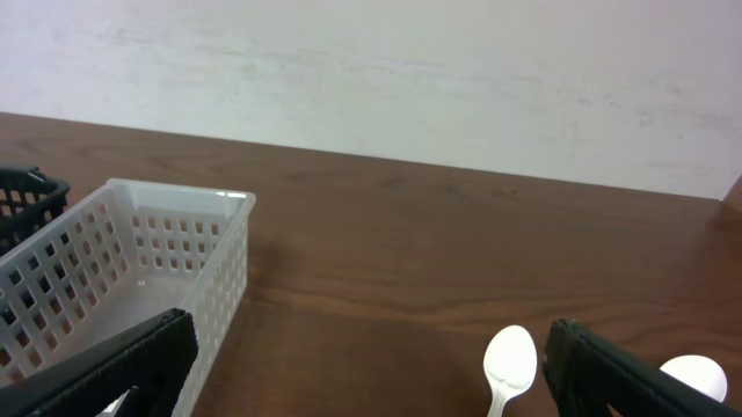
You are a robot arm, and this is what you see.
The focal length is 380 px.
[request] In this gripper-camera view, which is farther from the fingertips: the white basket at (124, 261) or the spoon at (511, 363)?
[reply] white basket
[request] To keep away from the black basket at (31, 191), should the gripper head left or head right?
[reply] right
